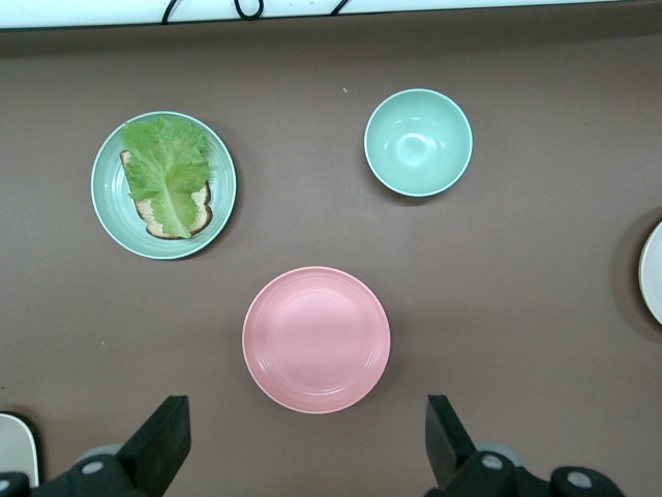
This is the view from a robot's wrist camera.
What's the depth to the pink plate at x=316, y=340 in cm?
Answer: Approx. 55.6 centimeters.
what depth is the spot at x=548, y=359 at
Use cm.
Answer: Approx. 54.9 centimeters.
Depth reading at the spot at x=64, y=213 in cm?
Answer: Approx. 56.6 centimeters.
What's the z-distance of the spot at x=331, y=483 from the camera in cm?
Answer: Approx. 55.8 centimeters.
Camera-to-spot at x=184, y=159 range in cm?
Answer: Approx. 53.3 centimeters.
